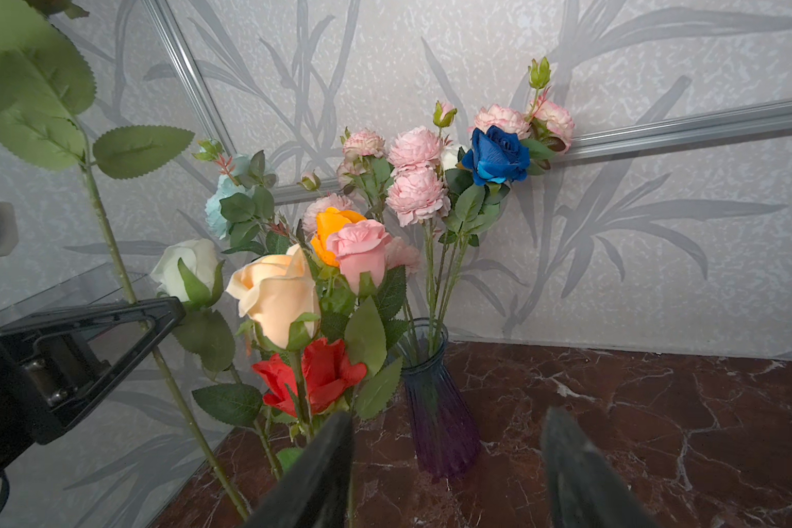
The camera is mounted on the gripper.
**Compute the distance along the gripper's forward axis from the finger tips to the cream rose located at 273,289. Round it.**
10 cm

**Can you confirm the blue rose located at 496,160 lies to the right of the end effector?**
yes

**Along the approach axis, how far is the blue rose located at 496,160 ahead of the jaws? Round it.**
29 cm

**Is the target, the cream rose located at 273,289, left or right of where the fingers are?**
left

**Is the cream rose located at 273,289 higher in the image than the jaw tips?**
yes

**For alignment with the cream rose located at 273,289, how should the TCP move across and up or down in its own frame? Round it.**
left: 10 cm / down: 3 cm

